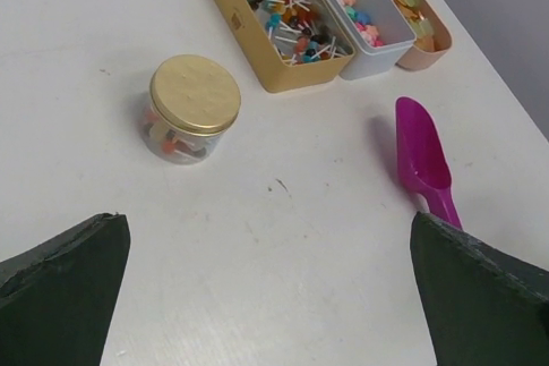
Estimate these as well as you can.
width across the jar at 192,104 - 7.5 centimeters.
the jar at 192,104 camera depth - 43.9 centimeters.
